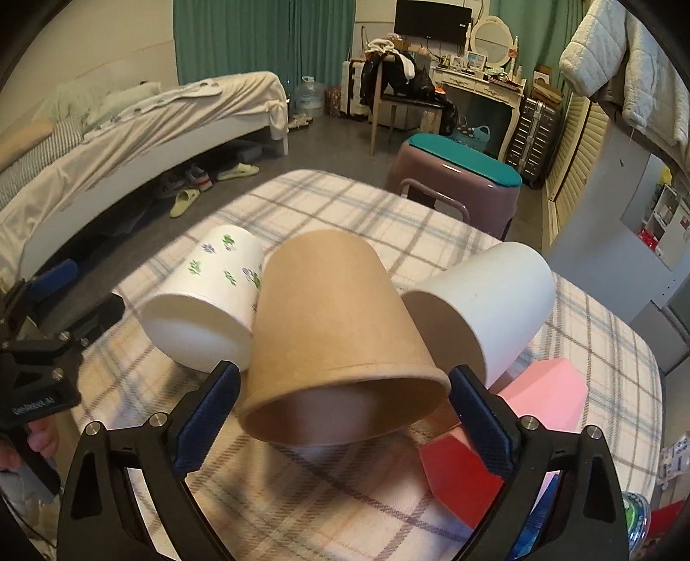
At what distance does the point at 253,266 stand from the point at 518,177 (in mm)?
658

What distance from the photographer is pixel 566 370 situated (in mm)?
105

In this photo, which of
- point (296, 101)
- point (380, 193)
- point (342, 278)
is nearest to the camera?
point (342, 278)

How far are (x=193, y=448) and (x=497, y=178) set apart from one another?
651mm

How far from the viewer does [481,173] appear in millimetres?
495

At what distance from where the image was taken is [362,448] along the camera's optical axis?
0.128 m

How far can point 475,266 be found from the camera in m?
0.132

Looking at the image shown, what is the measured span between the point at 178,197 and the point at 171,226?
0.222 metres

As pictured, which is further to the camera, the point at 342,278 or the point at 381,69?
the point at 381,69

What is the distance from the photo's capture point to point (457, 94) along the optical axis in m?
1.599

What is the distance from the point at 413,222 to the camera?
0.260 metres

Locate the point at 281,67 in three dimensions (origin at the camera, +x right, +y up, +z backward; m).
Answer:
(-0.804, 2.803, -2.416)

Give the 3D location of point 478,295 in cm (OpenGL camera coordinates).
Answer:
(6.2, -0.3, -11.2)

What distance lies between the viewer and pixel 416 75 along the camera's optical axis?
1184 millimetres

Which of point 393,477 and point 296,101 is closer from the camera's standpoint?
point 393,477

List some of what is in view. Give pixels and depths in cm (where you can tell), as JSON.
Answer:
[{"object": "brown cup", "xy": [337, 341], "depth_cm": 8.0}, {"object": "plaid-covered table", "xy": [345, 509], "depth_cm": 10.4}, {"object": "plain white cup", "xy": [487, 311], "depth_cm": 10.7}, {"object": "blue packet", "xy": [535, 518]}, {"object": "teal seat", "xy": [465, 159], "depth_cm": 54.0}]

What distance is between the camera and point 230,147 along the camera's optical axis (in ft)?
5.097

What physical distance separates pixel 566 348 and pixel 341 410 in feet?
0.644
